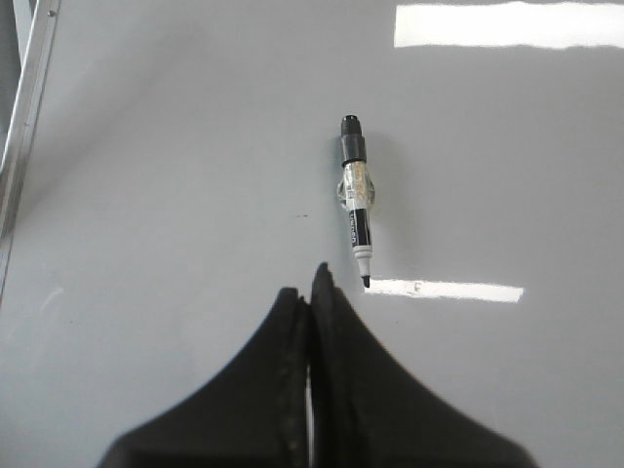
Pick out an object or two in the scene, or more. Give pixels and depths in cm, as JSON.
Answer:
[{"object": "marker", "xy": [354, 200], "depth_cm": 36.3}]

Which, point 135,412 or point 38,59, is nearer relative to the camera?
point 135,412

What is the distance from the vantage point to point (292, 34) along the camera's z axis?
42.9 centimetres

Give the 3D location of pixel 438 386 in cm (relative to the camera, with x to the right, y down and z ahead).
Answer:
(9.2, 12.8, 35.3)

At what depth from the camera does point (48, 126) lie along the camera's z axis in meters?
0.415

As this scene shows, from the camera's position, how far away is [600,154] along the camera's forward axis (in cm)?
38.9

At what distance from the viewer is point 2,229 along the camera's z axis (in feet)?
1.280

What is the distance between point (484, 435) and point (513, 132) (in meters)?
0.376

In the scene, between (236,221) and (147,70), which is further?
(147,70)

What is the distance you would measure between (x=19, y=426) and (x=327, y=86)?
1.178 ft

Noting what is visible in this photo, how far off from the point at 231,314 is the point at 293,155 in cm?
13.9

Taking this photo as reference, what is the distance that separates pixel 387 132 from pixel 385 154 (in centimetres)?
2.0

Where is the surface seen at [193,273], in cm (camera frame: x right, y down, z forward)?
(-9.5, 4.9, 38.0)

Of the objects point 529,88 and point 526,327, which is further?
point 529,88

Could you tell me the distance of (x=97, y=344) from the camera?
0.370 m

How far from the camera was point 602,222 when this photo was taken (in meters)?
0.376

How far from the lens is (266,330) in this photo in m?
0.100

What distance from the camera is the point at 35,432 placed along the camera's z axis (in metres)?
0.357
